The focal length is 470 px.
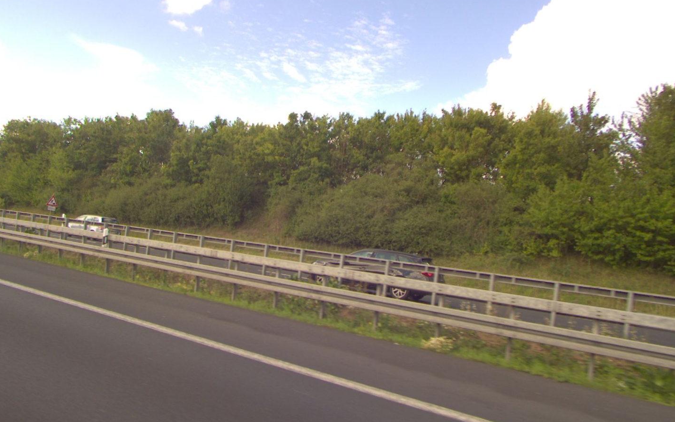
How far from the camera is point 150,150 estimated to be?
51028mm

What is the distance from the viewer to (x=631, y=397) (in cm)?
684

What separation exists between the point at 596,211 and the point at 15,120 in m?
78.0

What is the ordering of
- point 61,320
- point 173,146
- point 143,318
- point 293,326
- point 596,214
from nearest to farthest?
point 61,320 → point 143,318 → point 293,326 → point 596,214 → point 173,146

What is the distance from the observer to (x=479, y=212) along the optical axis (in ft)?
103

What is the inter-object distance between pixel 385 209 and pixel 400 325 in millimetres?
22860

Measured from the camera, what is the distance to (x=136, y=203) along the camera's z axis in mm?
44422

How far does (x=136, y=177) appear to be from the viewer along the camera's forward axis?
48500 mm

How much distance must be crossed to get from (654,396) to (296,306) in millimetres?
6992

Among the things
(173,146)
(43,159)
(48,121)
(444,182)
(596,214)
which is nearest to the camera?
(596,214)

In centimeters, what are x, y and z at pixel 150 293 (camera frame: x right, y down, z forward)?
(-446, 187, 1075)

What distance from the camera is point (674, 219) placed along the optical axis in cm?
2800

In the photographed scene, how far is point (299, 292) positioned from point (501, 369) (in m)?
4.58

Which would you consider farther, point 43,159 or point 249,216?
point 43,159

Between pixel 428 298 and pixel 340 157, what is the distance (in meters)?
26.4

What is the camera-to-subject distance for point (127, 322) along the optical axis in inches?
278

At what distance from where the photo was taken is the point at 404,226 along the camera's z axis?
31668 mm

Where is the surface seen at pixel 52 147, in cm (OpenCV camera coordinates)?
(-3757, -810, 6033)

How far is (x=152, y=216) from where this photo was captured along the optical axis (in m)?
43.2

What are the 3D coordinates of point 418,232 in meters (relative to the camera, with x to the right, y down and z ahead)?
(5.33, 1.36, 31.29)

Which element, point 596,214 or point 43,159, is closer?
point 596,214

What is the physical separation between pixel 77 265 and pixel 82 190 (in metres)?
41.3
